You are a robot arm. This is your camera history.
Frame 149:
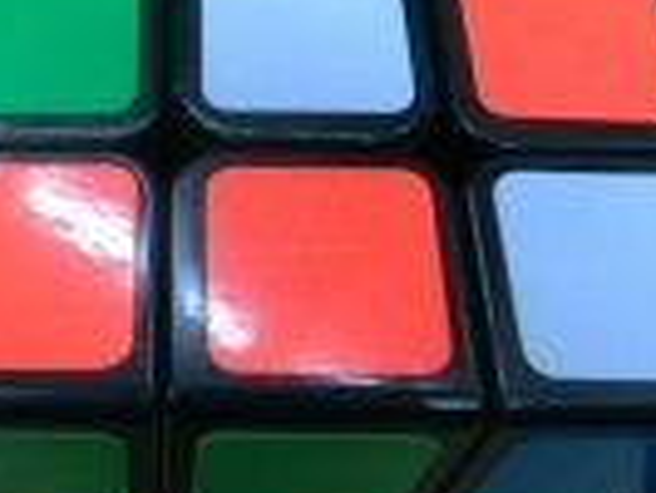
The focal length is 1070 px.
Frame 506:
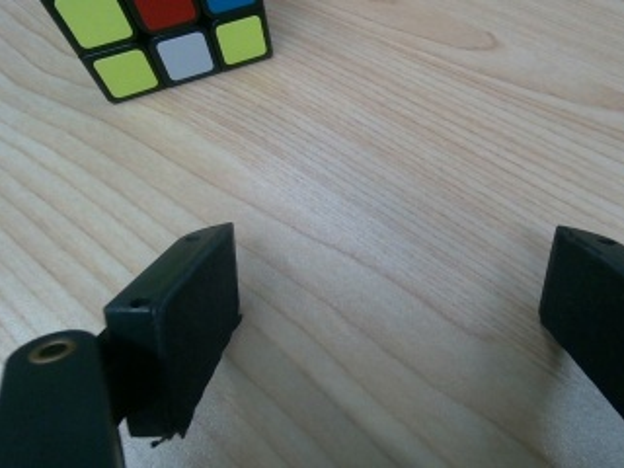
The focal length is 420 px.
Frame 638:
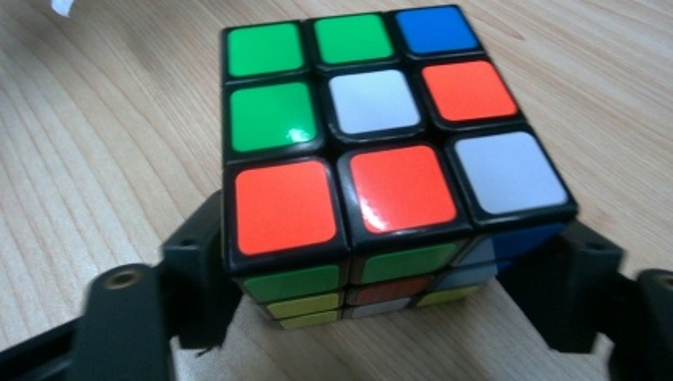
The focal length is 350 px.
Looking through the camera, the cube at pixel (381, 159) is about 53mm away.
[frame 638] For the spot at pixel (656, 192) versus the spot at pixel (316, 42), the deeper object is the spot at pixel (656, 192).
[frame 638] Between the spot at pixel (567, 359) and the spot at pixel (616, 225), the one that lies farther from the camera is the spot at pixel (616, 225).
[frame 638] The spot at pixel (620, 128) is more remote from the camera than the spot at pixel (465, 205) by 83mm.
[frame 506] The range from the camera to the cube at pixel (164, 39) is 128mm.
